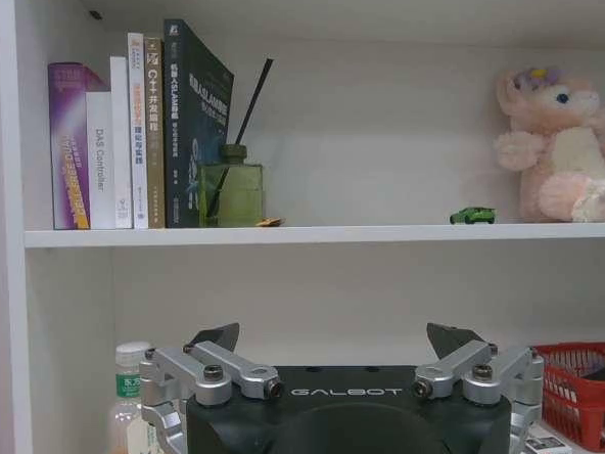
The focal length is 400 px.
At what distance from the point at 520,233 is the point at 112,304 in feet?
2.051

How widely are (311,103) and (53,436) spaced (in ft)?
1.982

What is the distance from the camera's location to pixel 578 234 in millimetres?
486

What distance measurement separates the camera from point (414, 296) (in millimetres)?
719

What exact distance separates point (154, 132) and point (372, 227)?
0.289m

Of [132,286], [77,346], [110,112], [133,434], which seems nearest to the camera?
[133,434]

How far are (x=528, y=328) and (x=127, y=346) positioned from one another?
0.688 meters

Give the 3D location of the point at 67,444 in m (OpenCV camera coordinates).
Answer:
(-0.301, 0.279, 0.512)

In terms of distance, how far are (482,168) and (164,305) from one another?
2.022 feet

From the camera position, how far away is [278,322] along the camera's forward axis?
2.300 ft

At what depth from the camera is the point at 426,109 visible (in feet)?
2.353

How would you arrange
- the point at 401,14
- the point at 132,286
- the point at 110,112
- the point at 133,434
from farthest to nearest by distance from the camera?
1. the point at 132,286
2. the point at 401,14
3. the point at 110,112
4. the point at 133,434

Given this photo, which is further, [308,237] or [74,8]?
[74,8]

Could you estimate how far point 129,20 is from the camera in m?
0.639

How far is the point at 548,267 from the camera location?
73.9 cm

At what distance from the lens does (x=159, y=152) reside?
50.0 centimetres

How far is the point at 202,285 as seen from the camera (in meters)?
0.691

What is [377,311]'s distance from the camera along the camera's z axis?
71.4 cm

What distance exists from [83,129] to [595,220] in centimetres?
67.4

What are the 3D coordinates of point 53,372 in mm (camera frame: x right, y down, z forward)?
(-302, 177, 487)

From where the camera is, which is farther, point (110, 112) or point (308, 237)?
point (110, 112)

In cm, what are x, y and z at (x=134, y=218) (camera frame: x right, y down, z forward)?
(-20.7, -1.0, 49.9)

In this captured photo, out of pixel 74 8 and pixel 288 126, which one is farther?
pixel 288 126
